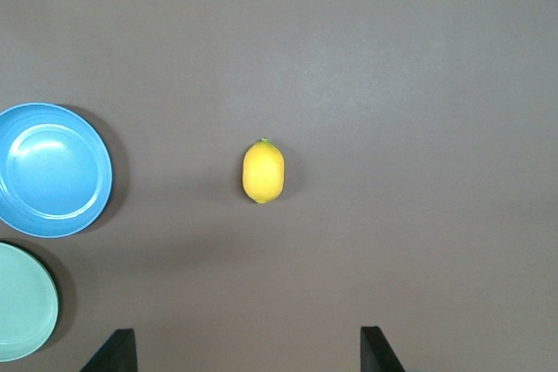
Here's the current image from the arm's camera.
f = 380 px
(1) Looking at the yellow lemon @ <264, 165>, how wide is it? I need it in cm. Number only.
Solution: 5.8
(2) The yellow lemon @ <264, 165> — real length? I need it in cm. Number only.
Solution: 9.2
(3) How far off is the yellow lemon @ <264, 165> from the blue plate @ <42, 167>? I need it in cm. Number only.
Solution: 33.8
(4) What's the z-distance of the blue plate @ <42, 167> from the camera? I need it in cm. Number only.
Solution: 57.0
